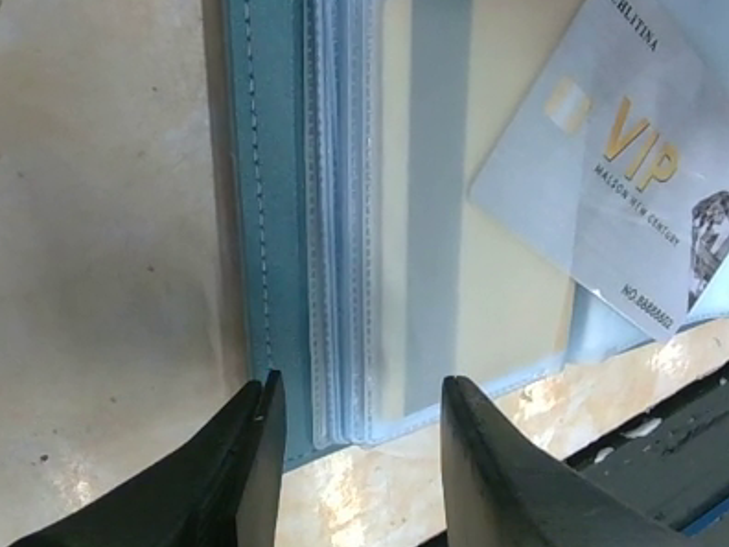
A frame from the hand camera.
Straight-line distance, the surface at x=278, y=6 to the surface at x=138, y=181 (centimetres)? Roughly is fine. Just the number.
4
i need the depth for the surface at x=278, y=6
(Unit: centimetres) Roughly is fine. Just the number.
13
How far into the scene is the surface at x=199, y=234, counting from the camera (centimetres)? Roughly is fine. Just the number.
14
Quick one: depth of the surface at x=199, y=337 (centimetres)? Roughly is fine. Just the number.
15
